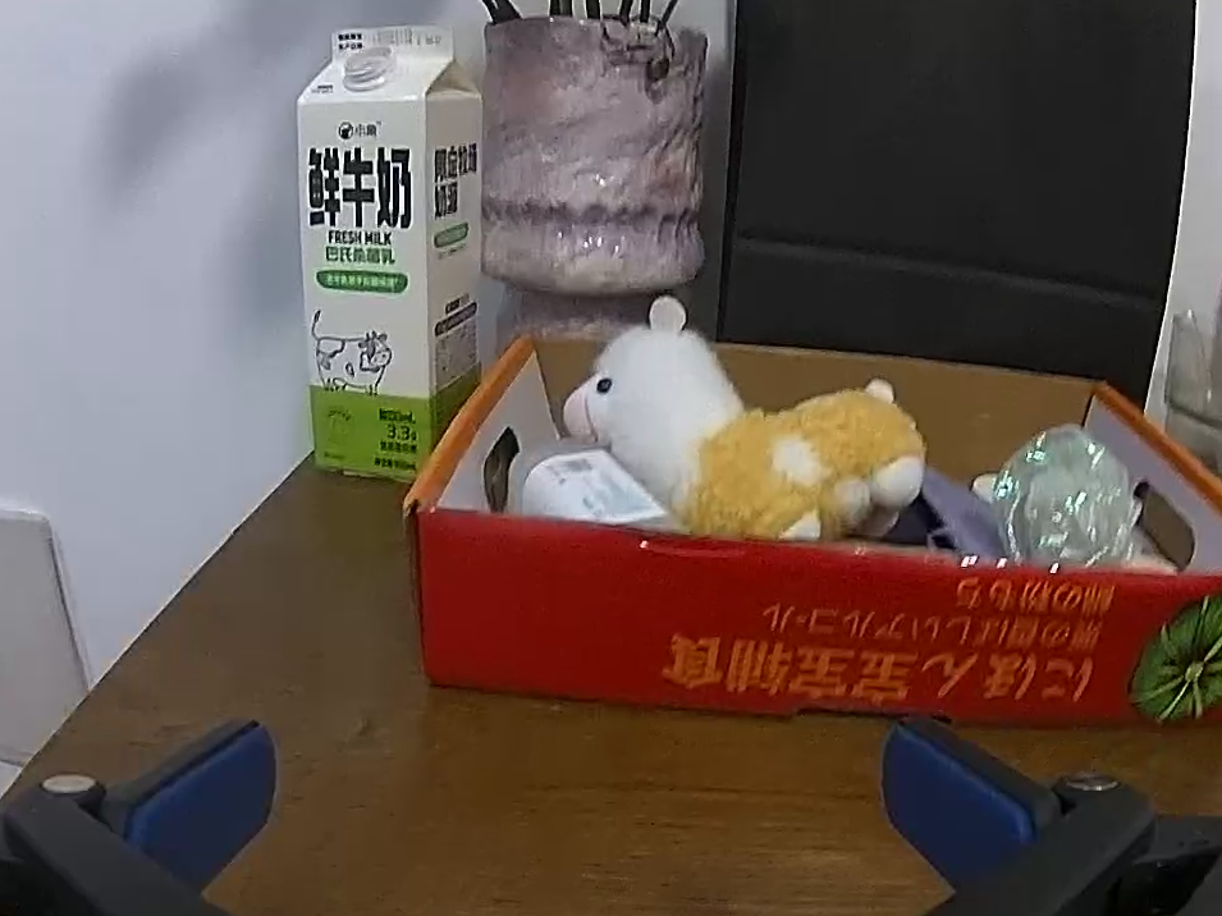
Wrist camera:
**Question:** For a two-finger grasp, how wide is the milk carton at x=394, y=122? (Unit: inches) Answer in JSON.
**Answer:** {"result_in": 3.6}

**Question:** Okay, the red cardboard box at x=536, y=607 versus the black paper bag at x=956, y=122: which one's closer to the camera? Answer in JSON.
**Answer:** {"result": "red cardboard box"}

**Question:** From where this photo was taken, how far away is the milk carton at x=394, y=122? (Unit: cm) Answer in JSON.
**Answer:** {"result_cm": 42.2}

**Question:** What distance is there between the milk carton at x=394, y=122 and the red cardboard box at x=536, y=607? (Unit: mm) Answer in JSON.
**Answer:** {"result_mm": 249}

